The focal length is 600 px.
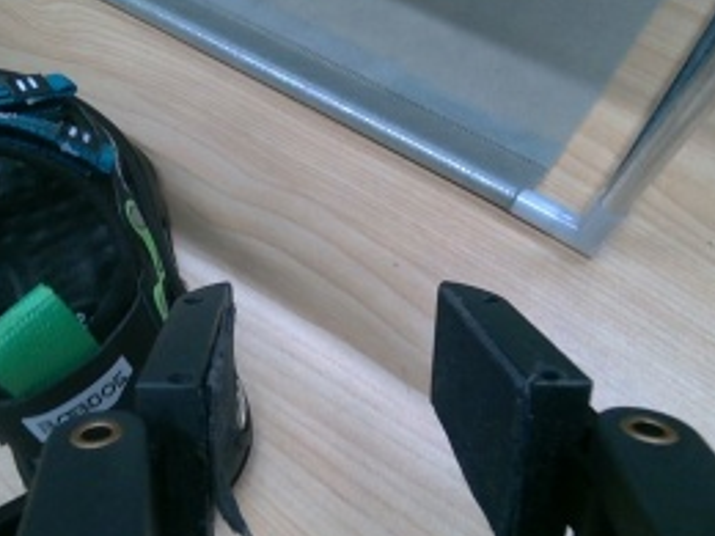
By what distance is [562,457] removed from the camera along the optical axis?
0.251ft

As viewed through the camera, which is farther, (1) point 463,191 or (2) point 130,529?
(1) point 463,191

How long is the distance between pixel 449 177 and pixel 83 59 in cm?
18.0

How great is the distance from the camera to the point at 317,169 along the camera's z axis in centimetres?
25.1

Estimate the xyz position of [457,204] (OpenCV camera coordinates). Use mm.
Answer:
(39, -25, 247)

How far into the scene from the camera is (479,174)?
0.246 metres

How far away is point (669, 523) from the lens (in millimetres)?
58

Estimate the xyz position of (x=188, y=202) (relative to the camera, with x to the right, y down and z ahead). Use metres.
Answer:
(-0.069, -0.027, 0.239)

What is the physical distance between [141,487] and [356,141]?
0.710 ft

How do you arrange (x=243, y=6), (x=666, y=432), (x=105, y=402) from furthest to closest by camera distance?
(x=243, y=6), (x=105, y=402), (x=666, y=432)

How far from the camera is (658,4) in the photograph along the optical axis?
1.016ft

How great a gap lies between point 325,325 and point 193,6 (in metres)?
0.180

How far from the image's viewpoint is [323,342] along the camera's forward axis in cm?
21.5

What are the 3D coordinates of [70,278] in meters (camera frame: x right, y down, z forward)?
(-0.098, 0.004, 0.194)

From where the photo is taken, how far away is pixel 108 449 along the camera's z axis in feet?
0.207

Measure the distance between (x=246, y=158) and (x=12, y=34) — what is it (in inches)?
5.64

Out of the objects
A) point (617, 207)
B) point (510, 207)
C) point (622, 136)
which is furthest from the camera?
point (622, 136)

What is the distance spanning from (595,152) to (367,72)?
10.4 centimetres

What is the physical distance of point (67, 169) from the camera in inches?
5.96

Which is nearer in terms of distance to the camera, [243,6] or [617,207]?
[617,207]

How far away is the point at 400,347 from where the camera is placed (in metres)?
0.216

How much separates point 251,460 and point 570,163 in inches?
6.88

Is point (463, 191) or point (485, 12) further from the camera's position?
point (485, 12)
